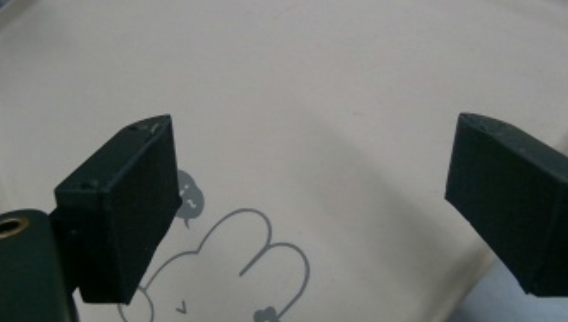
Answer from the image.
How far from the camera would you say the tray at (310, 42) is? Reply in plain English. The tray at (310, 42) sits 7.5 inches from the camera.
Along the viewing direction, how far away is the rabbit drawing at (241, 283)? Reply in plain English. In camera coordinates, the rabbit drawing at (241, 283) has a depth of 5.8 inches.
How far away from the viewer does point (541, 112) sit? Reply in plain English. The depth of point (541, 112) is 5.4 inches.
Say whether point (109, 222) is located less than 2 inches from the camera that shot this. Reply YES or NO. NO.
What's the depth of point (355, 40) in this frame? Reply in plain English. Point (355, 40) has a depth from the camera of 7.2 inches.
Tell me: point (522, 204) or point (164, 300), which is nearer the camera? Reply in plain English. Of the two, point (522, 204) and point (164, 300), the one nearest the camera is point (522, 204).
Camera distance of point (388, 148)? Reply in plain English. Point (388, 148) sits 5.9 inches from the camera.
